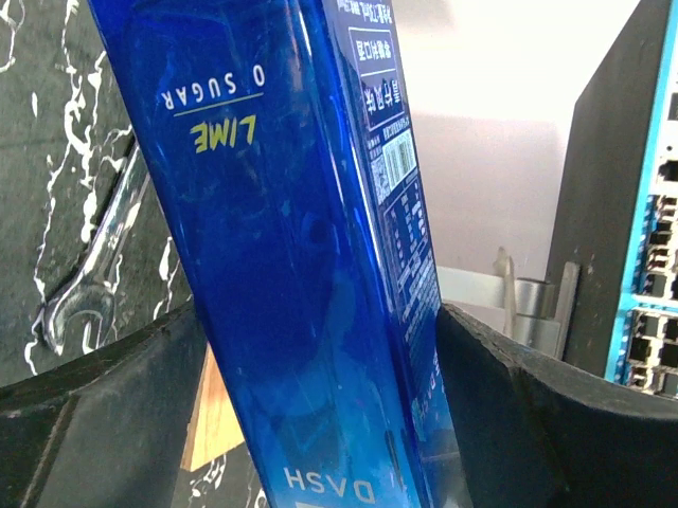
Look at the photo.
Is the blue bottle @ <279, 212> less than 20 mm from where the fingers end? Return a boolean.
false
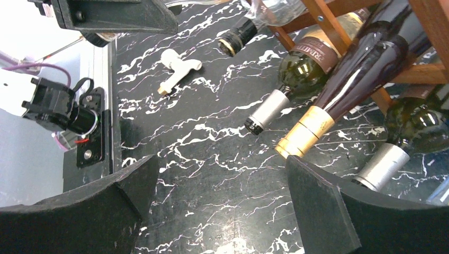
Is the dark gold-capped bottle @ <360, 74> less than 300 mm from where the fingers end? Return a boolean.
true
